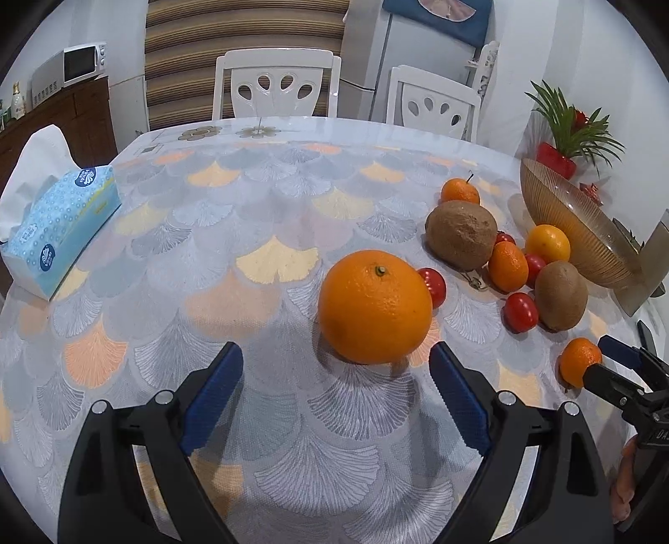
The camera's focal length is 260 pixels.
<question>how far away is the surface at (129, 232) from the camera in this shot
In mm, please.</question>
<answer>It's about 170 millimetres away.</answer>
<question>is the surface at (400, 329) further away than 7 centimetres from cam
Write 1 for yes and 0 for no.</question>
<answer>1</answer>
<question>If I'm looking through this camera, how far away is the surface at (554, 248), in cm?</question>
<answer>The camera is 18.6 centimetres from the surface at (554, 248).</answer>
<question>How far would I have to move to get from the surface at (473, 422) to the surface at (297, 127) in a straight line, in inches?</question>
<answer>They're about 19.5 inches apart.</answer>
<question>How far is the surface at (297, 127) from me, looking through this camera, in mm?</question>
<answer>Roughly 422 millimetres.</answer>
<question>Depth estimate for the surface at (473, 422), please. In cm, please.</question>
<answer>I'd say 6.6 centimetres.</answer>
